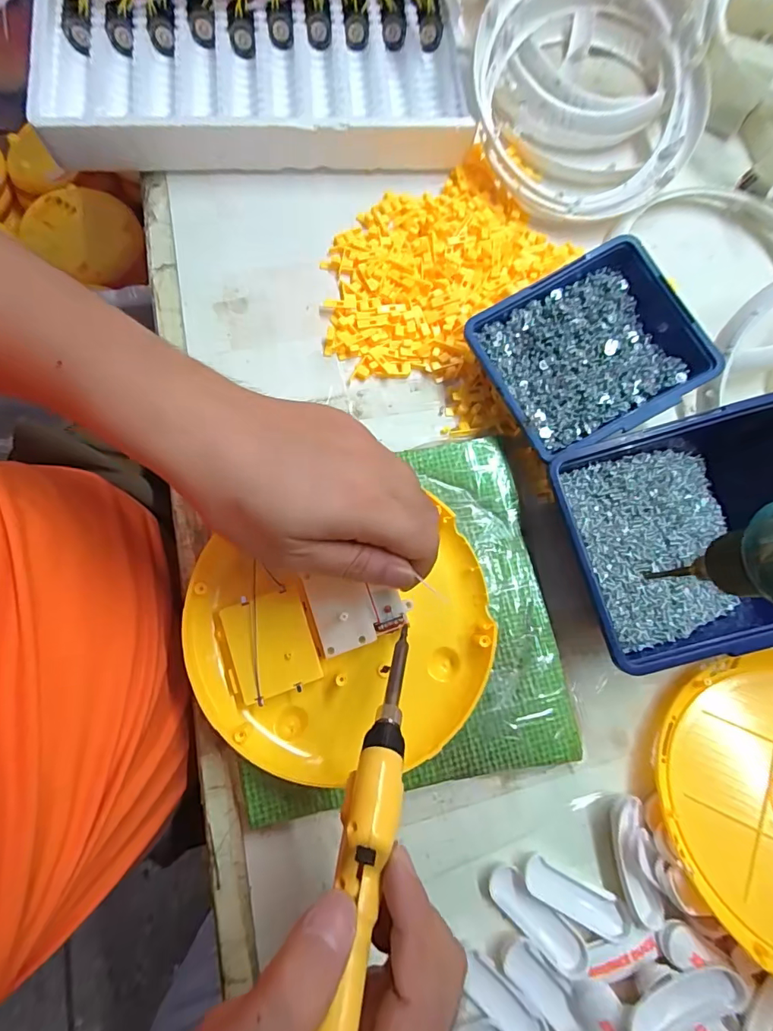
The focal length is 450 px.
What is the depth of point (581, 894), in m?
0.275
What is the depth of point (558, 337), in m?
0.301
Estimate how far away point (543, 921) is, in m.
0.271
